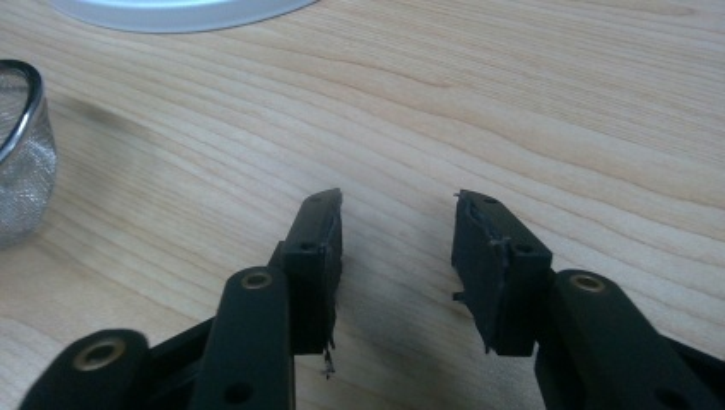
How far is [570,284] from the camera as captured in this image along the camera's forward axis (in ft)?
0.217

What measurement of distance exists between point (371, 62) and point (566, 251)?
0.352 feet

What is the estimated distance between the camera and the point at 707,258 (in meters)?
0.112

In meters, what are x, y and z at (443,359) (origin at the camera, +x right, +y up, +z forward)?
(0.022, -0.042, 0.099)

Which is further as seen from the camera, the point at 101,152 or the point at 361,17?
the point at 361,17

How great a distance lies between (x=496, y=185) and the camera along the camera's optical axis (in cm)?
12.7

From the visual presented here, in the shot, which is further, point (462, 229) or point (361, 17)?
point (361, 17)

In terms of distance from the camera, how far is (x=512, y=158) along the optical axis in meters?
0.133

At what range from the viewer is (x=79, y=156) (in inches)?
5.43

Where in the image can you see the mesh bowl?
[21,161]

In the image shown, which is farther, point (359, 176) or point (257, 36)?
point (257, 36)

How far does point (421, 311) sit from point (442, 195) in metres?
0.040

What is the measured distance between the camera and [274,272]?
2.75 inches

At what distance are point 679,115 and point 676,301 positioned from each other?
79mm

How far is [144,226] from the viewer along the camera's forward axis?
0.122 metres

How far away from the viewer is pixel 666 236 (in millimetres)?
116

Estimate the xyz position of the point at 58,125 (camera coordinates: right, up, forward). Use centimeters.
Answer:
(-12.0, 3.1, 14.6)

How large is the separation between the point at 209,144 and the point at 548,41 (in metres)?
0.152
